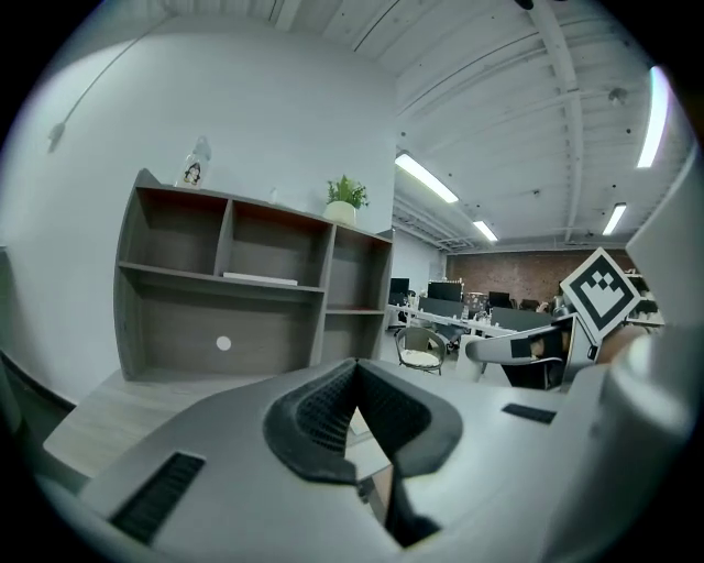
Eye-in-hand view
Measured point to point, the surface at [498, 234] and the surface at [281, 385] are 5.15 meters apart.
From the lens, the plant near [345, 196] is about 0.52 meters away.
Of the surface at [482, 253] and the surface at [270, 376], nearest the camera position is the surface at [270, 376].
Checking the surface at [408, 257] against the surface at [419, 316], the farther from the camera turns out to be the surface at [408, 257].
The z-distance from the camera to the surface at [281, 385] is 0.07 meters.
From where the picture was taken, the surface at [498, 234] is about 3.31 meters away.
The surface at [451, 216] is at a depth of 3.08 meters.
